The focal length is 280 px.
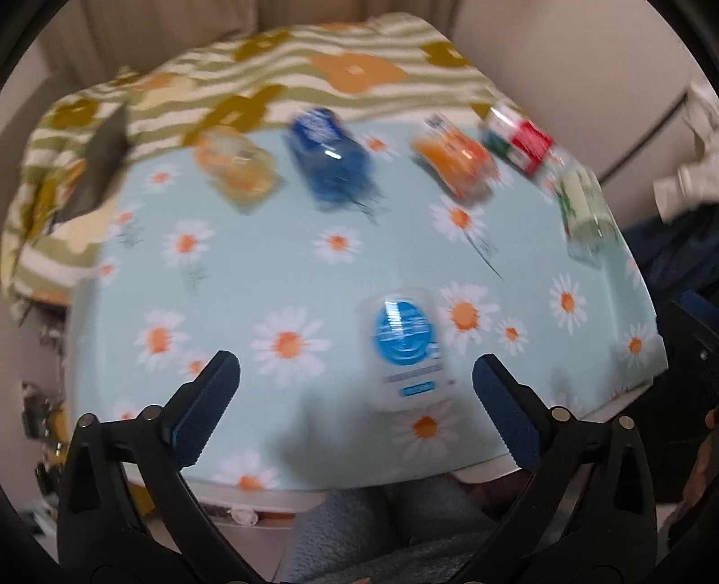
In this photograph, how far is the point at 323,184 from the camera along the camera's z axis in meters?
0.243

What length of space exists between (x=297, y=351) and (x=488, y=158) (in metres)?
0.252

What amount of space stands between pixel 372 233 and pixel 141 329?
255mm

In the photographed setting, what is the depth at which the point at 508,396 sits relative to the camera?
7.9 cm

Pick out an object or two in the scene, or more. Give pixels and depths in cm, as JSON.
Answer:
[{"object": "daisy tablecloth", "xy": [270, 270], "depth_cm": 24.4}, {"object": "cup", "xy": [407, 348], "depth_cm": 16.3}]

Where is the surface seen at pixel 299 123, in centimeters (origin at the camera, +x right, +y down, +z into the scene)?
(-5.8, -15.0, 24.1)

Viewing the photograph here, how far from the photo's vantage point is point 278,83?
0.608 m

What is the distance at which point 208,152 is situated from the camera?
0.760 ft

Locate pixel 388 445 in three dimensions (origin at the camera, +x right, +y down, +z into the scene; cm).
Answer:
(2.5, 13.5, 18.8)

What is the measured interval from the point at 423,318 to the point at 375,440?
0.108m

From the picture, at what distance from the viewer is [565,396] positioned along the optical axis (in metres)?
0.200

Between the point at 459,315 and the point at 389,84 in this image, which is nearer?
the point at 459,315

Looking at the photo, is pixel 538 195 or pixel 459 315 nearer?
pixel 459 315

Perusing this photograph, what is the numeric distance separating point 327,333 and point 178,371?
0.479 feet

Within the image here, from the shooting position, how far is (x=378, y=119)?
0.503 m

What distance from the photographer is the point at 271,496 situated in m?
0.164

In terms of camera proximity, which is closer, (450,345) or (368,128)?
(450,345)

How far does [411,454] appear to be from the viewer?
0.185 m
